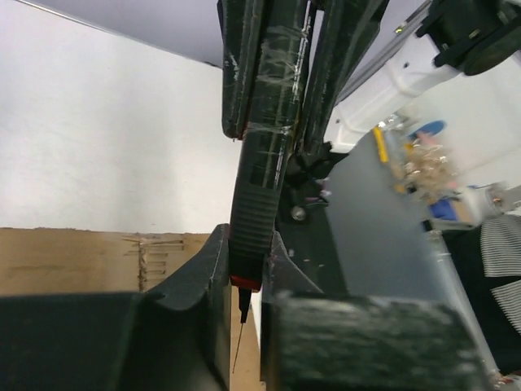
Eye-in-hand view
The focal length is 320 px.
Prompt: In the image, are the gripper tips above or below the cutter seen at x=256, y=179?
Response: The gripper tips appear below the cutter seen at x=256, y=179 in the image.

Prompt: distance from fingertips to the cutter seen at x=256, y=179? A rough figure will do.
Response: Distance is 5 cm.

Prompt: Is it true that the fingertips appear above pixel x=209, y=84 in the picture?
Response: No.

